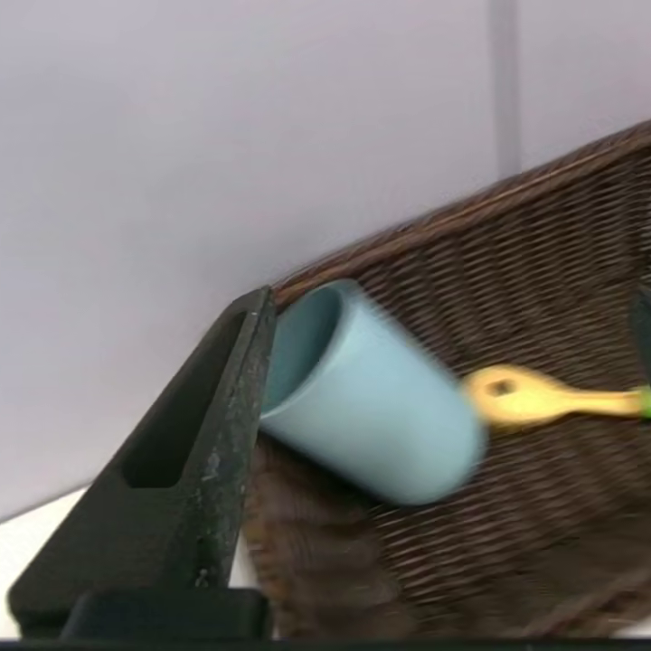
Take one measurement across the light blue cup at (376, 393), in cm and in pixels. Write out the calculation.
True size ≈ 7.2 cm
Edge pixels: (314, 460), (421, 347)
Size in pixels = √((421 − 314)² + (460 − 347)²) = 156 px
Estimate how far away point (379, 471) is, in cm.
26.4
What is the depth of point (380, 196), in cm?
28.3
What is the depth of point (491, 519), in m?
0.306
